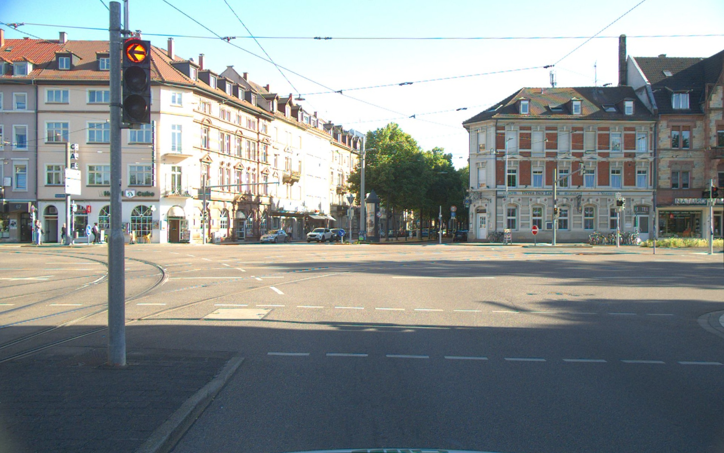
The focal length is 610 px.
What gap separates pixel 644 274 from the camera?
18352mm

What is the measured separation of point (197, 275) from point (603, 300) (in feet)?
34.3

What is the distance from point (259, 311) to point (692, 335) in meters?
6.56

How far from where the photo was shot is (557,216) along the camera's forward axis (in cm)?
5307

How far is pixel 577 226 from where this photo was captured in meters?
58.0

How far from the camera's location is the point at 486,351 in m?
7.31

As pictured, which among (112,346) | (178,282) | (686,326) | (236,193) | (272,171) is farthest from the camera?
(272,171)

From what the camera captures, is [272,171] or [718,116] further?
[272,171]

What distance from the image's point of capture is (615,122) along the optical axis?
191 feet

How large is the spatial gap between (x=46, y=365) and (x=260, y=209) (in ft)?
223

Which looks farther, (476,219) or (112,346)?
(476,219)

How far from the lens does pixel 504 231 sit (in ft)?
175

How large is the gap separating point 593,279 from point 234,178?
5535 centimetres

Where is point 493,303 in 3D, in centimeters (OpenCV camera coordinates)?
(240, 147, 1160)

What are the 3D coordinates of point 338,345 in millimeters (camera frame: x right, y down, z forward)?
(-358, 1439, 7503)

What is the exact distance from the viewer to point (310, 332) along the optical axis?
328 inches

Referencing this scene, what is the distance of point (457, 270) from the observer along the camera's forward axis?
19.3 meters

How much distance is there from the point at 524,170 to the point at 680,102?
16.3m

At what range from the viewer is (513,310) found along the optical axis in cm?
1086

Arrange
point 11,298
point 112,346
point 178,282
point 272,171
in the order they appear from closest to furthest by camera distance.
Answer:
point 112,346
point 11,298
point 178,282
point 272,171

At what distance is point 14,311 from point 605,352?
29.4 feet

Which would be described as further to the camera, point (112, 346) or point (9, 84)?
point (9, 84)

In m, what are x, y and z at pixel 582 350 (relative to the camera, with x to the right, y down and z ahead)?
(2.66, 1.51, 7.56)
